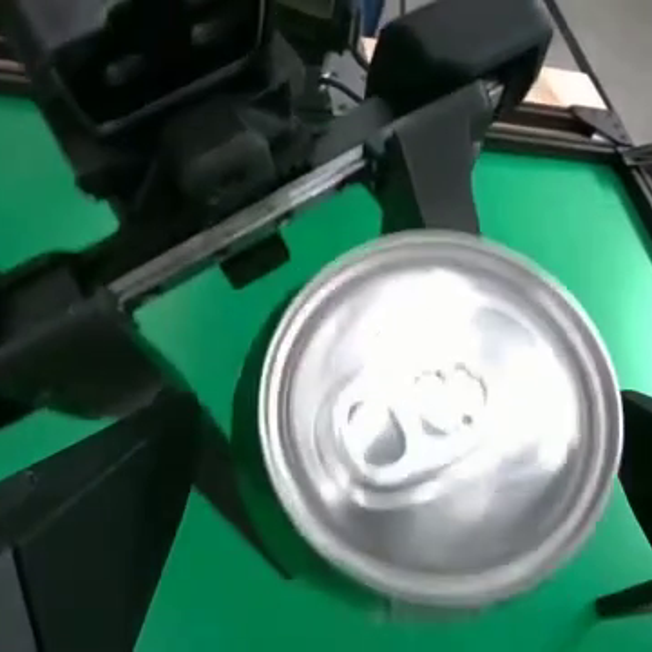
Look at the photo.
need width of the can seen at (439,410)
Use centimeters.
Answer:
My estimate is 5.9cm.
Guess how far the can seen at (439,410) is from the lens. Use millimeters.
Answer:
Maybe 93mm.
